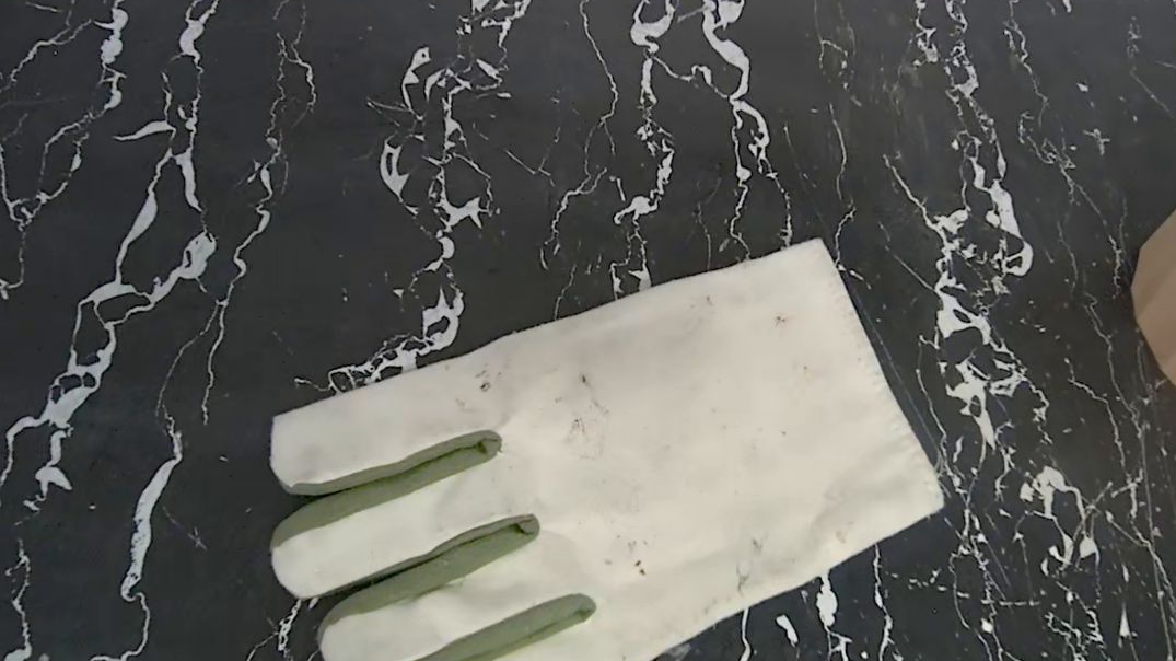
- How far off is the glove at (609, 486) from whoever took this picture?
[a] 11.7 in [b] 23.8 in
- a
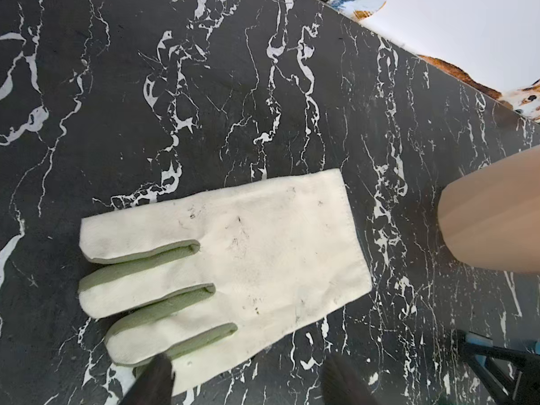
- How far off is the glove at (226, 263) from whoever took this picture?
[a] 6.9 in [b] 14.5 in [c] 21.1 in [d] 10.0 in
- d
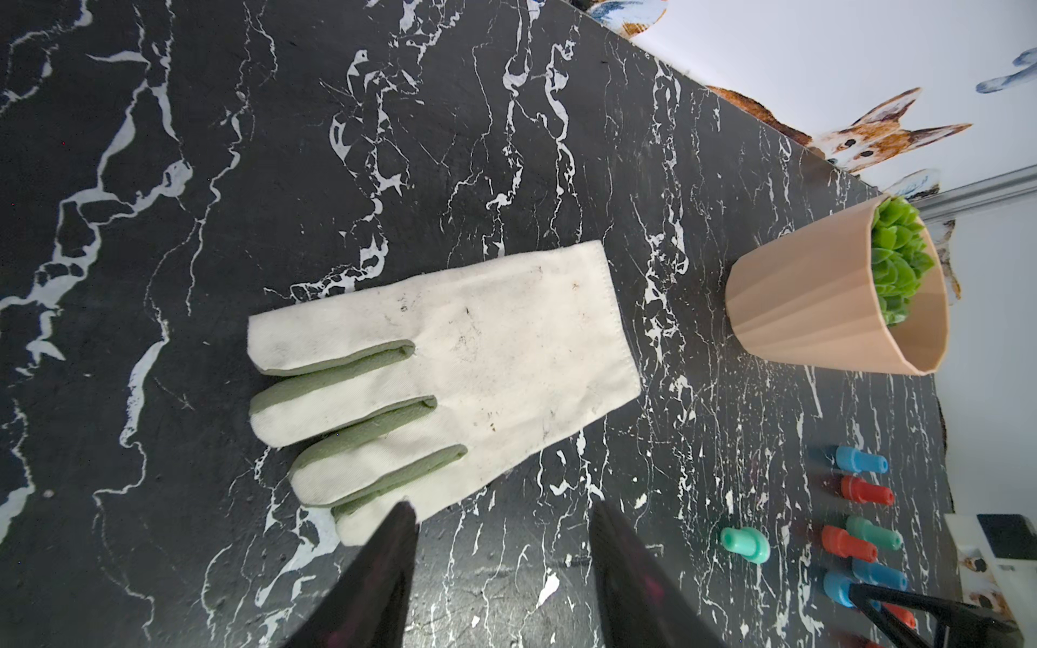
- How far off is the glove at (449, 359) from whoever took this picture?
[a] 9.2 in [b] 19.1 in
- a
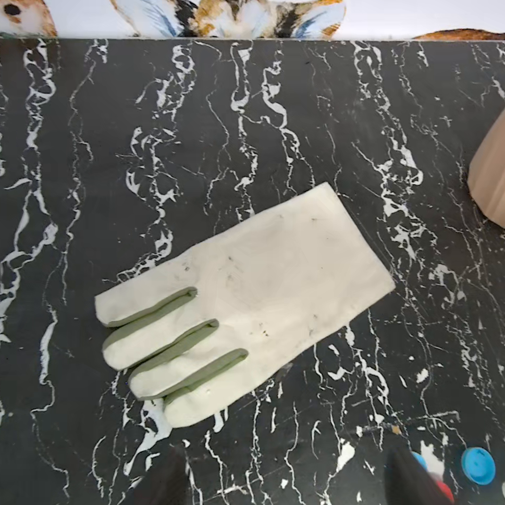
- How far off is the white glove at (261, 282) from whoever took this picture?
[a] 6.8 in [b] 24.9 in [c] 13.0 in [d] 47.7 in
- c
